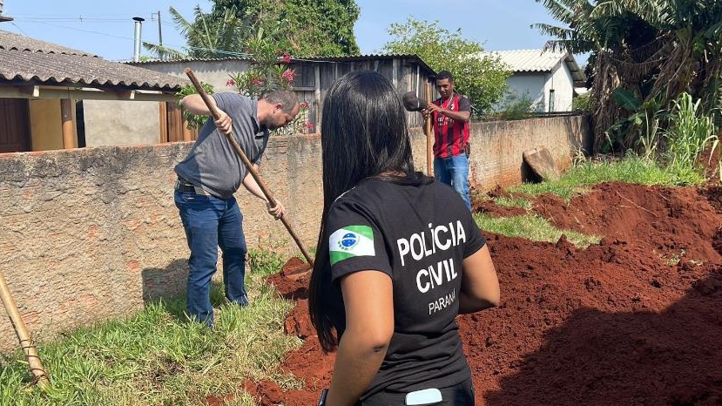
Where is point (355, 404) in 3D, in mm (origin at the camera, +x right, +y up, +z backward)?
(-14, -558, -1755)

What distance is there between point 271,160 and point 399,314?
15.2 ft

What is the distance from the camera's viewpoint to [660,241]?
24.8ft

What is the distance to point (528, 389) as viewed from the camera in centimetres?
397

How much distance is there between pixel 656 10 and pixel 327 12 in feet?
57.1

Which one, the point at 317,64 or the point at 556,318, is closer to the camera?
the point at 556,318

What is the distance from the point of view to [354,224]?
5.34 feet

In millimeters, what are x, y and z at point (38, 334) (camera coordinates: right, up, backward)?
(-2055, -842, -4072)

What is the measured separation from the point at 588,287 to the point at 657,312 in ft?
1.82

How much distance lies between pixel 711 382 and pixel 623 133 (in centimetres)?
1246

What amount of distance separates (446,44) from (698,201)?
1556 centimetres

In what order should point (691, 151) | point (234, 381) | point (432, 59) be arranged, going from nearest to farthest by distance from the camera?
point (234, 381) < point (691, 151) < point (432, 59)

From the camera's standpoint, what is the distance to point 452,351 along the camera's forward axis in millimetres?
1840

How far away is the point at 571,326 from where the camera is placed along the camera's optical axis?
4538 mm

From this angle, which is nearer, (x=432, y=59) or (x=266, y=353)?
(x=266, y=353)

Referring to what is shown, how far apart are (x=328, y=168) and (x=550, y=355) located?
9.88 feet

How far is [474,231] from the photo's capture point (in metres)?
1.98

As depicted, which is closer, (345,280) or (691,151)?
(345,280)

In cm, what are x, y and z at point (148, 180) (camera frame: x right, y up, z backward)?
(-161, 17, -483)

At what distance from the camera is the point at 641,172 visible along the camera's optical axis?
36.3 ft

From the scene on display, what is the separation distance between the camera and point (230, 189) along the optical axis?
174 inches

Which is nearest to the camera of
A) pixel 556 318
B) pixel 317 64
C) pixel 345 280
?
pixel 345 280

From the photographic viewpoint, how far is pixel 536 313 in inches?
189
